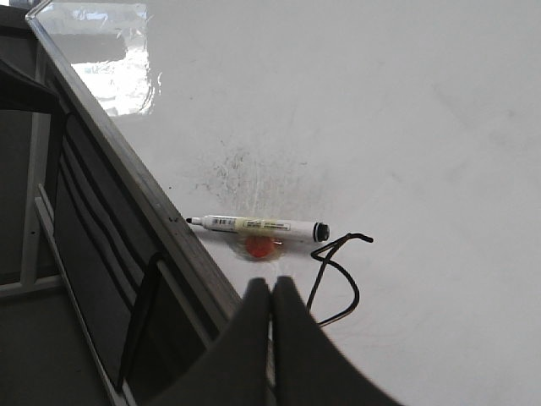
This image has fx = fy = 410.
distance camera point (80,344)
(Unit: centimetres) 119.9 centimetres from the camera.
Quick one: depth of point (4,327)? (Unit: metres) Maybe 1.172 metres.
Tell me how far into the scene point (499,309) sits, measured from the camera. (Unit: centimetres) 26.7 centimetres from the camera.
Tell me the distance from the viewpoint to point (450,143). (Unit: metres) Looks like 0.334 metres.
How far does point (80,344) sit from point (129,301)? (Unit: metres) Close to 0.749 metres.
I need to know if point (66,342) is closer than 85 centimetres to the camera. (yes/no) no
